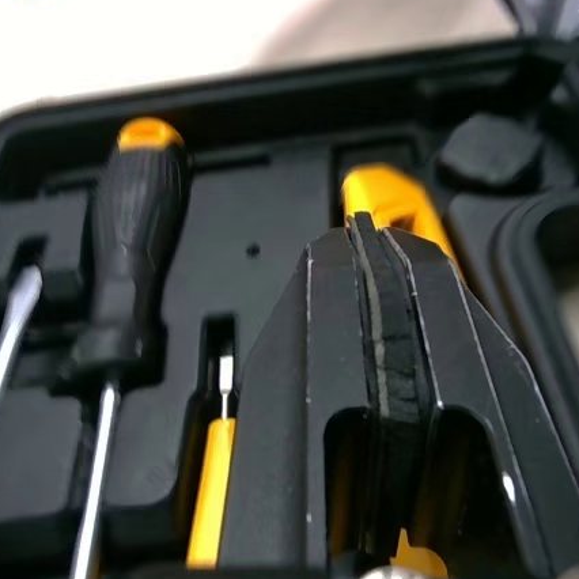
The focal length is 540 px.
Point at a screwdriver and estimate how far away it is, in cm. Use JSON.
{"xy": [137, 203], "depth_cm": 14.1}
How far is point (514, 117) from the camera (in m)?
0.164
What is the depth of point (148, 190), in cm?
14.4
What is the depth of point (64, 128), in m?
0.162
